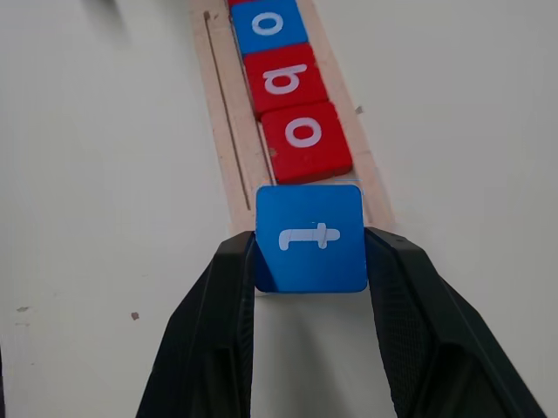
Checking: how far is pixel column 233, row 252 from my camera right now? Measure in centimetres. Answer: Approx. 8.3 centimetres
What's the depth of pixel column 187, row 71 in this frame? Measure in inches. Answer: Approx. 6.8 inches
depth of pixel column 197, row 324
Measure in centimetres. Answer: Approx. 6.4 centimetres
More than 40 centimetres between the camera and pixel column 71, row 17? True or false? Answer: False
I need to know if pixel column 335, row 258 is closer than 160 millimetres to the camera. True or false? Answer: True
